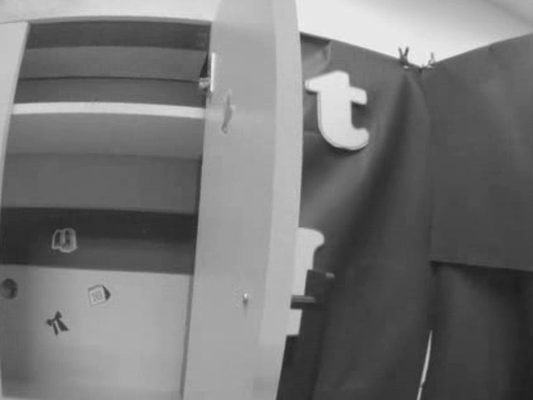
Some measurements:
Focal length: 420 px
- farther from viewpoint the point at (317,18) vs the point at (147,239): the point at (317,18)
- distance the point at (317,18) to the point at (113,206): 813 mm
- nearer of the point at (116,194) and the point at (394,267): the point at (116,194)
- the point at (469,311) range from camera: 924 mm
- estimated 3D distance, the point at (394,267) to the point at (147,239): 600 mm
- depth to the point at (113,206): 574 mm
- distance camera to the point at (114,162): 586 mm
